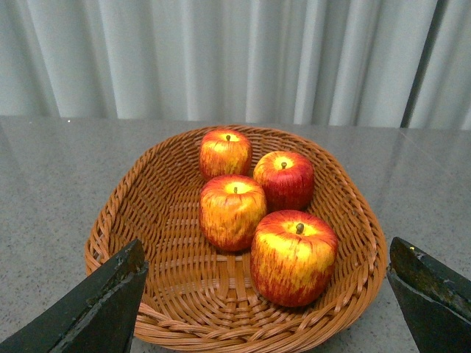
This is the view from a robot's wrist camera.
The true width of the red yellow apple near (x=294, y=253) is 6.1 centimetres.
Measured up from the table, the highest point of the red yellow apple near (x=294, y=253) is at 8.2 centimetres.
